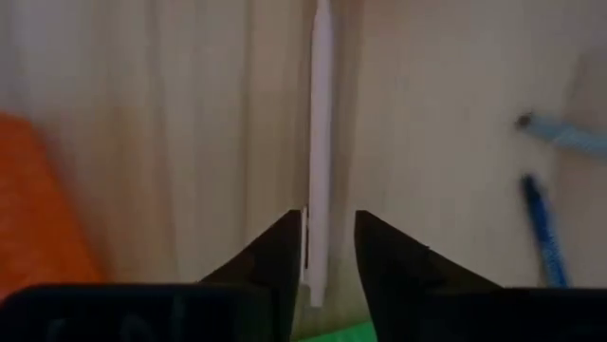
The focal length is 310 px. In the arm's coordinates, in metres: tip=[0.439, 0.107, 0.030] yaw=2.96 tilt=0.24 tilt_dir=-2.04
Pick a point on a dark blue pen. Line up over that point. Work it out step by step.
Dark blue pen: at (538, 210)
Where the gripper would land: (322, 205)
Error right in the picture ≈ 0.112 m
Error up in the picture ≈ -0.006 m
Picture right, in the arm's axes = (cos(yaw), sin(yaw)) = (cos(2.96), sin(2.96)) = (-0.984, 0.181)
Picture up, in the arm's axes = (-sin(yaw), cos(yaw)) = (-0.181, -0.984)
Move = error right × picture right + error up × picture up = 0.112 × (-0.984, 0.181) + (-0.006) × (-0.181, -0.984) = (-0.109, 0.026) m
New position = tip + move = (0.439, 0.107) + (-0.109, 0.026) = (0.330, 0.133) m
Length of the move = √((-0.109)² + 0.026²) = 0.112 m
Already lined up (within 0.02 m)? 0.112 ≥ 0.02, so no
